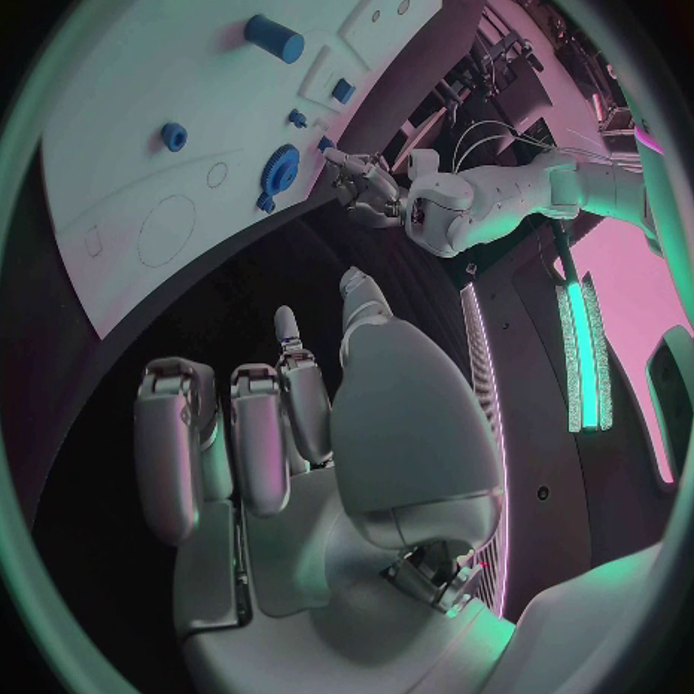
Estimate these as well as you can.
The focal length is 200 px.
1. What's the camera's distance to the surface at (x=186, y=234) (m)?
0.150 meters
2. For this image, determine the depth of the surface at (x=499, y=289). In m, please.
2.092 meters
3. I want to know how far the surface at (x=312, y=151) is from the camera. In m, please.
0.250 meters
